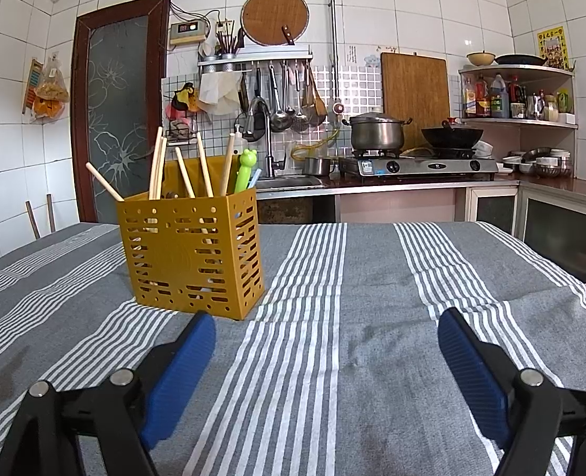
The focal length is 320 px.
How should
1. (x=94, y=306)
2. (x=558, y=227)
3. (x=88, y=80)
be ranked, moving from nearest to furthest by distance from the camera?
(x=94, y=306) < (x=558, y=227) < (x=88, y=80)

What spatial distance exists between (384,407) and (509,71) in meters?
2.023

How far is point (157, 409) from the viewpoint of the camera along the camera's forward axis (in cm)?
7.3

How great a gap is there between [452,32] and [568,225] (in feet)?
4.620

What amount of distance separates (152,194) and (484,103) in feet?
6.437

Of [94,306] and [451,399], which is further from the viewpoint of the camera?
[94,306]

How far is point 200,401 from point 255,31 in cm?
176.9

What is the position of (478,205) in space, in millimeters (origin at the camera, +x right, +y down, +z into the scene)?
(822, -141, 1262)

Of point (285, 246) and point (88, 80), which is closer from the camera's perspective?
point (285, 246)

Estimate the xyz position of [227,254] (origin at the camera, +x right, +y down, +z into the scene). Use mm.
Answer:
(-65, 17, 315)

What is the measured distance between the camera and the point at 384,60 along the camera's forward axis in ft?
5.174

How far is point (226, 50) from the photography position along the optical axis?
1.463 metres

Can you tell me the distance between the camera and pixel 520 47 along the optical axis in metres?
1.539

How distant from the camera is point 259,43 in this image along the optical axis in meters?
1.502

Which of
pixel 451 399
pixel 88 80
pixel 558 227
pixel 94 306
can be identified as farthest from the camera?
pixel 88 80

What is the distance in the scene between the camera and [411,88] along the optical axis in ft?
5.344

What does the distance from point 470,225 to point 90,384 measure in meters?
0.658

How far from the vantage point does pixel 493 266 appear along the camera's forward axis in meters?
0.378

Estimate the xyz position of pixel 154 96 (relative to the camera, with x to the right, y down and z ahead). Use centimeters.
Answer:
(-78.3, -76.6, 154.9)

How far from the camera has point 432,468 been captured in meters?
0.135

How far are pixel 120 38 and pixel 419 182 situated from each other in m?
1.828

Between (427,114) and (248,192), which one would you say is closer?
(248,192)

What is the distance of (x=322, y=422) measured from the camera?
18.9 centimetres
